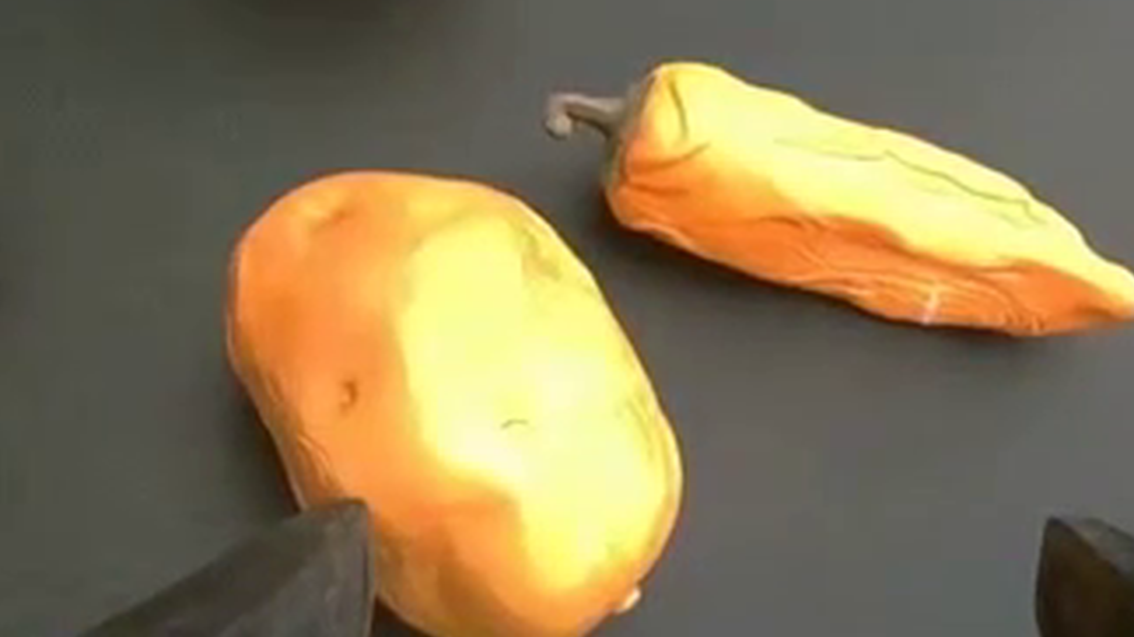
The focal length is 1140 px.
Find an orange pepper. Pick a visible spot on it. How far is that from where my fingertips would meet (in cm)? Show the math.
Where the fingertips would meet: at (725, 549), depth ≈ 10.9 cm
Orange pepper: at (862, 201), depth ≈ 24.0 cm
Forward = object depth - fingertip depth = 24.0 - 10.9 = 13.1 cm
Right of the fingertips ≈ 4.2 cm
Down from the fingertips ≈ -5.1 cm
Distance = sqrt(forward^2 + right^2 + down^2) = sqrt(13.1^2 + 4.2^2 + (-5.1)^2) = 14.7 cm
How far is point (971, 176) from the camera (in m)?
0.254
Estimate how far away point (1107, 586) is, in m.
0.093
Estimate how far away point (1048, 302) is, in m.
0.253
